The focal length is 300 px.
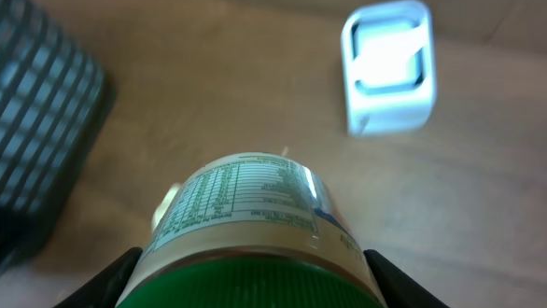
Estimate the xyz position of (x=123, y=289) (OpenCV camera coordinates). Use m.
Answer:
(-0.036, 0.033, 0.071)

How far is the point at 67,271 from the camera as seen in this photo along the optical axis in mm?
419

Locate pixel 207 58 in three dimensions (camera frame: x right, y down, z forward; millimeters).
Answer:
(-105, -152, 477)

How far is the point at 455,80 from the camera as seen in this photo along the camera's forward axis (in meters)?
0.381

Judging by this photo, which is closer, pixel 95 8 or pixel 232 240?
pixel 232 240

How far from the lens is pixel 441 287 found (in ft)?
1.048

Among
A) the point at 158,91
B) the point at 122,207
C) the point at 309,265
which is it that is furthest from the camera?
the point at 158,91

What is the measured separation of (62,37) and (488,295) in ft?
1.890

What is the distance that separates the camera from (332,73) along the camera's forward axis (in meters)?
0.422

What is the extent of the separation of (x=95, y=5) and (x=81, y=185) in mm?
369

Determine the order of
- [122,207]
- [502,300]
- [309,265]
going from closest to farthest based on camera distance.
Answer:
1. [309,265]
2. [502,300]
3. [122,207]

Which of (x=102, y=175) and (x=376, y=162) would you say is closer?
(x=376, y=162)

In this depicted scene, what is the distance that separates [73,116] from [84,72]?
6.4cm

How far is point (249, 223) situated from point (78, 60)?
0.450m

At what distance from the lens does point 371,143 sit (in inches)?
14.97

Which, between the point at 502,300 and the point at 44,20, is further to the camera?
the point at 44,20

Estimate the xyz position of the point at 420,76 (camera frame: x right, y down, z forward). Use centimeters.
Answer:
(15.3, -8.1, 31.9)

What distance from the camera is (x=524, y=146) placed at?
34.2cm

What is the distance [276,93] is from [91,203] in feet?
1.052

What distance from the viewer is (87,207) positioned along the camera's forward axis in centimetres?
44.3

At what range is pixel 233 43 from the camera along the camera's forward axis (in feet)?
1.559

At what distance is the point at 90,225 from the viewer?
1.422 ft

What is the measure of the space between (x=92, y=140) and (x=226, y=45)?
0.864 feet
